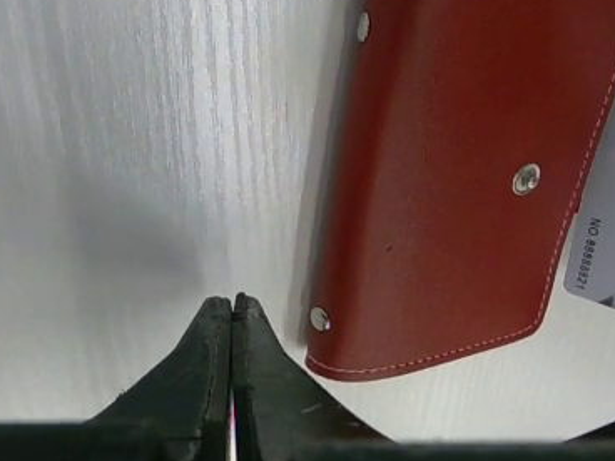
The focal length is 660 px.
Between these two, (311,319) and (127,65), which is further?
(311,319)

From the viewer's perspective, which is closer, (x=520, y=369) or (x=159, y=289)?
(x=159, y=289)

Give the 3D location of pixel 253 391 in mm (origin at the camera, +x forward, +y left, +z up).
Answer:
(90, 8, -22)

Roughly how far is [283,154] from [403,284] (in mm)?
46

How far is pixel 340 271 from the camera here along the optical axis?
163mm

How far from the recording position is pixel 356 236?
0.520 feet

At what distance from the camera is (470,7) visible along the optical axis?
0.145 m

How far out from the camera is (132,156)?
135 mm

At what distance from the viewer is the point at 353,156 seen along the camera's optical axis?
0.500ft

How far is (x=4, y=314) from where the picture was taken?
0.441 ft

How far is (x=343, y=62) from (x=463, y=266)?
0.208ft

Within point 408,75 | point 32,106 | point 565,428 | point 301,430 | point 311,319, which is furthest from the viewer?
point 565,428

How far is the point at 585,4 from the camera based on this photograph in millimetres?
162

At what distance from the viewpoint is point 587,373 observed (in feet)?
0.857

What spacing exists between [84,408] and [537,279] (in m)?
0.131

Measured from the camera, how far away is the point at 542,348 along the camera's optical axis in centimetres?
23.9

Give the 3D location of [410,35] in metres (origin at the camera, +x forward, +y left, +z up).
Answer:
(0.141, -0.021, 0.041)

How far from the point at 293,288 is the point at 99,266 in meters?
0.053

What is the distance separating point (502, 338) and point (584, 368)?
78 mm

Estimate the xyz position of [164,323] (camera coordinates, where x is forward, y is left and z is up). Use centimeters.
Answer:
(15.6, 3.5, -2.3)

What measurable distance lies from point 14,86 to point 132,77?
0.076 ft

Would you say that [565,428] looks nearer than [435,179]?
No

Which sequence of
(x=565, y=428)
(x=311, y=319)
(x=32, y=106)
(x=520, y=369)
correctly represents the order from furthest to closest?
(x=565, y=428), (x=520, y=369), (x=311, y=319), (x=32, y=106)
